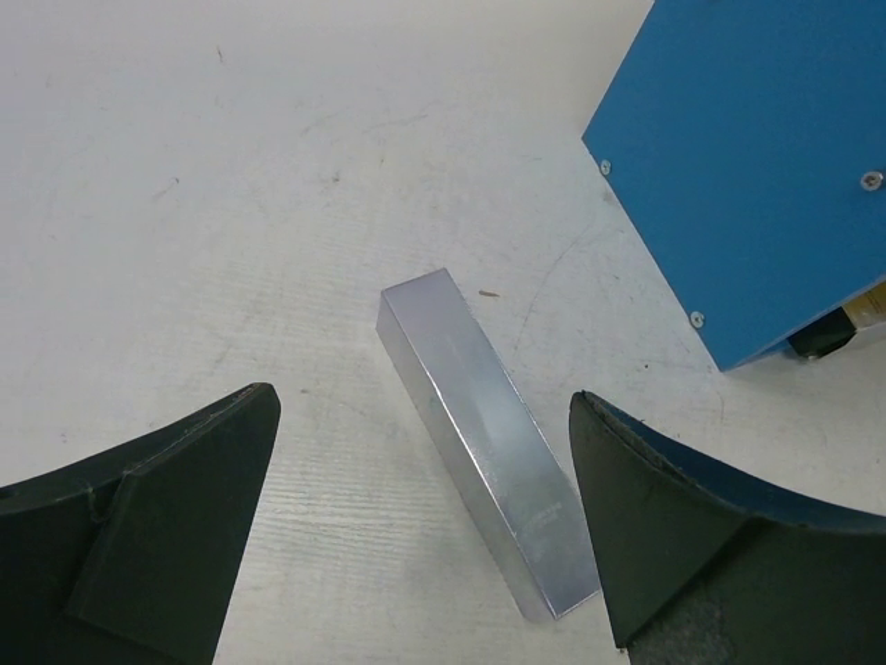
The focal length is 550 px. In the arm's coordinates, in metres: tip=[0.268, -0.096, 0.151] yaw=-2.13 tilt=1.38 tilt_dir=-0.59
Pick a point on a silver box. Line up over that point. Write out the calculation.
Silver box: pixel (518, 495)
Spot straight below the gripper: (379, 502)
Gap right in the picture ≈ 0.058 m
Gap up in the picture ≈ -0.003 m
Picture right, in the arm's axes = (cos(yaw), sin(yaw)) = (cos(-2.13), sin(-2.13)) = (-0.531, -0.848)
Picture up, in the arm's axes = (-sin(yaw), cos(yaw)) = (0.848, -0.531)
Move = gap right * picture right + gap up * picture up = 0.058 * (-0.531, -0.848) + (-0.003) * (0.848, -0.531) = (-0.033, -0.048) m
Target = tip + move = (0.268, -0.096) + (-0.033, -0.048) = (0.235, -0.144) m
Distance to move = sqrt((-0.033)^2 + (-0.048)^2) = 0.058 m
Already lined up (within 0.02 m)? 0.058 >= 0.02, so no
